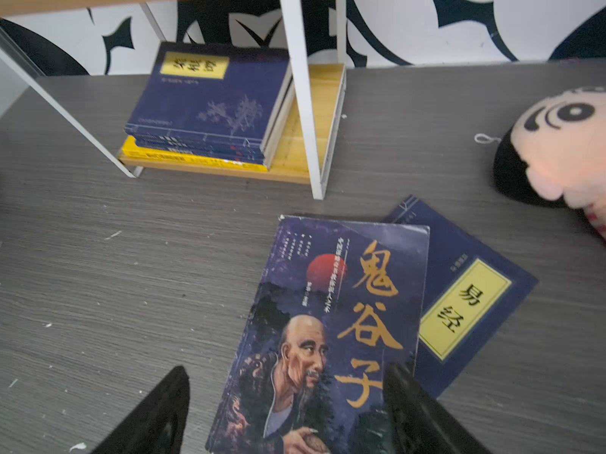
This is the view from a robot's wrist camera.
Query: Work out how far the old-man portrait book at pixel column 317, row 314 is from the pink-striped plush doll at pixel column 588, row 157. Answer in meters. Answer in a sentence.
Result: They're about 0.249 meters apart.
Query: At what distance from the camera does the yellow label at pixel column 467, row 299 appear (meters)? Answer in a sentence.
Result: I'd estimate 0.234 meters.
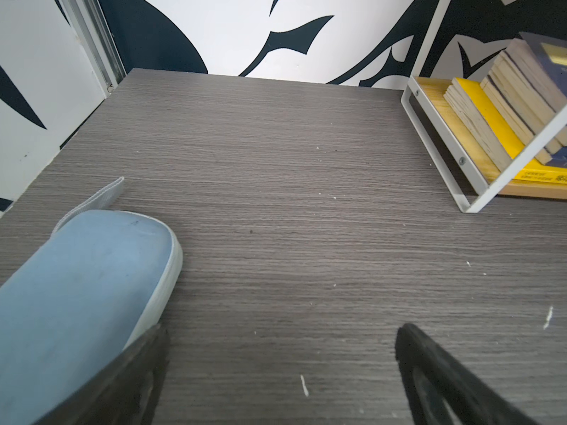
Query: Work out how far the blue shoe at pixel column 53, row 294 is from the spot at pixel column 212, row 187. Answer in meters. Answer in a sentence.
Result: They're about 0.133 meters apart.
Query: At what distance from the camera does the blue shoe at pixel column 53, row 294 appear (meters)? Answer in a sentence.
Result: I'd estimate 0.123 meters.
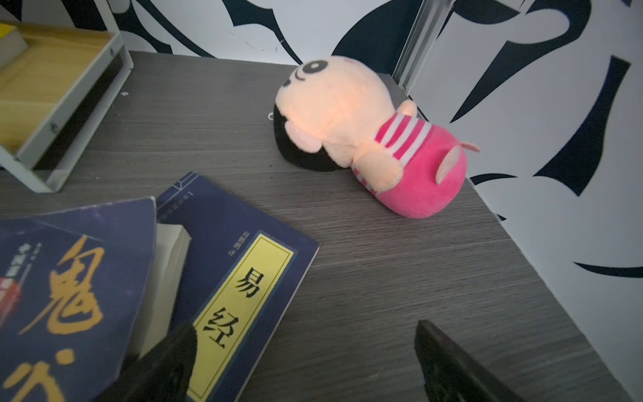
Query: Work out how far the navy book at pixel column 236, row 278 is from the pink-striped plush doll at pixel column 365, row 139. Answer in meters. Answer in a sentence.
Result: They're about 0.141 meters apart.
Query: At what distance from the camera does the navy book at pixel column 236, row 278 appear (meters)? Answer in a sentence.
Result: I'd estimate 0.149 meters.
